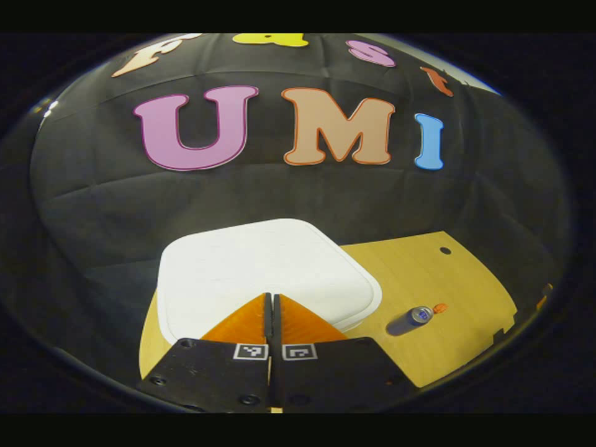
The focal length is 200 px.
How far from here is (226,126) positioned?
411mm

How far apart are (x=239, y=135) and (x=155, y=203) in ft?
1.054

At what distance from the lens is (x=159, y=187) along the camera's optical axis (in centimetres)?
43.1

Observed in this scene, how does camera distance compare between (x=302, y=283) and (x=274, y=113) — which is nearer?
(x=302, y=283)

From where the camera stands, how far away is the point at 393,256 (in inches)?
24.68

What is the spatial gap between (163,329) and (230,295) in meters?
0.082

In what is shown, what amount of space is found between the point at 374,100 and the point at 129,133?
0.708m

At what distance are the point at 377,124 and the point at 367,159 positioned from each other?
13.7 cm

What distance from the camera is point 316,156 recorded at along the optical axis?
1.695 ft

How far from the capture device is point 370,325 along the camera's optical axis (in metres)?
0.378

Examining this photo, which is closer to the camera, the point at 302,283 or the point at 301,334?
the point at 301,334

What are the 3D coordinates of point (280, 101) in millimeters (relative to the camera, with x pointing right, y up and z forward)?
(-34, 355, 409)

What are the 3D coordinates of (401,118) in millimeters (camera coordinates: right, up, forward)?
(356, 386, 490)

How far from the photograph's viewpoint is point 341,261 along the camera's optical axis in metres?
0.228

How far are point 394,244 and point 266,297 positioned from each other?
69.0cm

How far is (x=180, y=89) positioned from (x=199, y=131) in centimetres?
15.8

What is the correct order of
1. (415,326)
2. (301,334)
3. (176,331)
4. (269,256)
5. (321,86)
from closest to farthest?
(301,334) → (176,331) → (269,256) → (415,326) → (321,86)

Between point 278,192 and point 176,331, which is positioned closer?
point 176,331

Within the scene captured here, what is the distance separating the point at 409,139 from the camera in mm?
534

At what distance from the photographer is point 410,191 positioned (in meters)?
0.653

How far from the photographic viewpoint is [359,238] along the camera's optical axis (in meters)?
0.731

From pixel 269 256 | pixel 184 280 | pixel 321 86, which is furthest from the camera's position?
pixel 321 86

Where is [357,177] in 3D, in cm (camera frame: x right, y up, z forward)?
(19.3, 16.3, 58.8)
